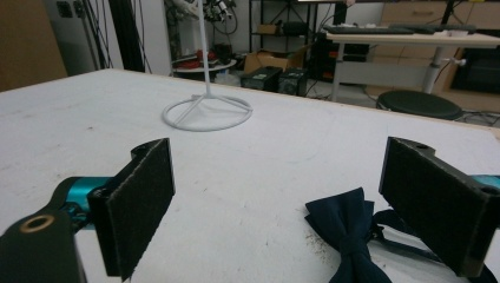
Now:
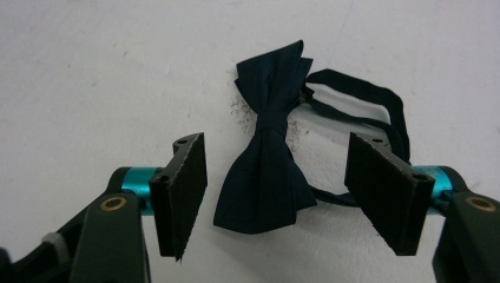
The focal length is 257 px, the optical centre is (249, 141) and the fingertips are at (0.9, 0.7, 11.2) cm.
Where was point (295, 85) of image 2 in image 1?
[367, 219]
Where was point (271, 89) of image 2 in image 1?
[347, 221]
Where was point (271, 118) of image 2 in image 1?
[357, 243]
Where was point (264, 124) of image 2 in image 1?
[352, 248]
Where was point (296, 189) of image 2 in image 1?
out of view
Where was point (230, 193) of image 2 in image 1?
out of view
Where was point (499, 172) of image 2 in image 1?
out of view
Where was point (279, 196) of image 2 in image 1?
out of view
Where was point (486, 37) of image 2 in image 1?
out of view
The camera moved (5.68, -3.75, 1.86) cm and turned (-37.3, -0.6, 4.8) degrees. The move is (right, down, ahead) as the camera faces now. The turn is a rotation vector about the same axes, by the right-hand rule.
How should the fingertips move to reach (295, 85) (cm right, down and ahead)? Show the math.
In image 1: (367, 219)
Lens distortion: small
Corrected for the turn = (367, 219) rotated by (37.3, 0.6, -4.8) degrees = (373, 34)
Shift in x = 373 - 295 = 78 px
Pixels from centre = 373 - 249 = 124 px
Depth = (focal length × move right - pixels from centre × move ahead) / shift = (257 × 5.68 - 124 × 1.86) / 78 = (1459.76 - 230.64) / 78 = 1229.12 / 78 = 15.8 cm
Right of the camera = (x - centre x) × depth / focal length = (295 - 249) × 15.8 / 257 = 2.8 cm
Down from the camera = (y - centre y) × depth / focal length = (85 - 141) × 15.8 / 257 = -3.4 cm
From the fingertips = (right, down, depth) - fingertips = (2.8, -3.4, 15.8) - (0.9, 0.7, 11.2) = (1.9, -4.1, 4.6) cm
Between the fingers? no
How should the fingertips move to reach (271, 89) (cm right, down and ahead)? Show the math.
In image 1: (347, 221)
Lens distortion: small
Corrected for the turn = (347, 221) rotated by (37.3, 0.6, -4.8) degrees = (352, 38)
Shift in x = 352 - 271 = 81 px
Pixels from centre = 352 - 249 = 103 px
Depth = (focal length × move right - pixels from centre × move ahead) / shift = (257 × 5.68 - 103 × 1.86) / 81 = (1459.76 - 191.58) / 81 = 1268.18 / 81 = 15.7 cm
Right of the camera = (x - centre x) × depth / focal length = (271 - 249) × 15.7 / 257 = 1.3 cm
Down from the camera = (y - centre y) × depth / focal length = (89 - 141) × 15.7 / 257 = -3.2 cm
From the fingertips = (right, down, depth) - fingertips = (1.3, -3.2, 15.7) - (0.9, 0.7, 11.2) = (0.4, -3.9, 4.5) cm
Between the fingers? no
